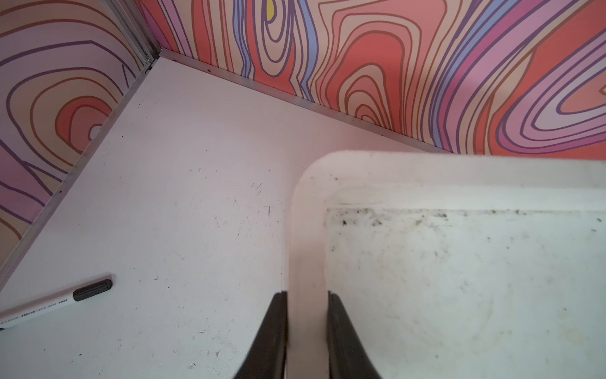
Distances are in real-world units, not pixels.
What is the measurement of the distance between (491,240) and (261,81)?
0.450m

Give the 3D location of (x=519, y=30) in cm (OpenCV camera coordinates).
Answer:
(26.5, -17.9, 26.0)

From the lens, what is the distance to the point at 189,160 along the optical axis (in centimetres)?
36.9

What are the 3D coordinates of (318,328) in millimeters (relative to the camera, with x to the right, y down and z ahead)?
(5, 49, 78)

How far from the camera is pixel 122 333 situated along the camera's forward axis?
0.941 feet

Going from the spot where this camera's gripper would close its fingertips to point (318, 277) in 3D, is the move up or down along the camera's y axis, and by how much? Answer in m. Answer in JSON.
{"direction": "up", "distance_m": 0.017}

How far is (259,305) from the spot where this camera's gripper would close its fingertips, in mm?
258

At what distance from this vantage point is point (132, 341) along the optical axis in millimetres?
286

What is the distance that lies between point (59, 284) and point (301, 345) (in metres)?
0.413

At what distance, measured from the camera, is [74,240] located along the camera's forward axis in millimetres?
314

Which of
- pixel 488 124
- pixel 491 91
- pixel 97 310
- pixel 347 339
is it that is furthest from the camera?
pixel 488 124

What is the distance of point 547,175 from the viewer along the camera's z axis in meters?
0.100

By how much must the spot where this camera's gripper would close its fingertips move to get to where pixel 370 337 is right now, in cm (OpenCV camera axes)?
(3.2, 1.8, 0.7)

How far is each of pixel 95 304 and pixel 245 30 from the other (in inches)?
17.76

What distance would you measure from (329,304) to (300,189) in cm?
4.5

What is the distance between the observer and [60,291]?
0.293m

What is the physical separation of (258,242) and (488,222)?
0.292 m

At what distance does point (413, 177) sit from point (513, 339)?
0.101 metres

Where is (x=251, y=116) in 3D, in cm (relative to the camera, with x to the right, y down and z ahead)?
(-10.3, -12.7, 40.9)

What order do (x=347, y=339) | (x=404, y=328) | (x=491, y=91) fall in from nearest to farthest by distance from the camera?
(x=347, y=339) < (x=404, y=328) < (x=491, y=91)

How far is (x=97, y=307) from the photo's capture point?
0.292 metres

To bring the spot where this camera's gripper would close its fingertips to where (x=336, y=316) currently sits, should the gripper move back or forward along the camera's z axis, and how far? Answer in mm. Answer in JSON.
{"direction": "back", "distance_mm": 18}

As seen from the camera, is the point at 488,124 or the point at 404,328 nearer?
the point at 404,328

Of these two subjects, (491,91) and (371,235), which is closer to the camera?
(371,235)

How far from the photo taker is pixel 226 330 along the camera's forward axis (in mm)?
301

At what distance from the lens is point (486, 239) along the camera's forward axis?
122 mm

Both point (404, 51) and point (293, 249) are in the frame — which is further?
point (404, 51)
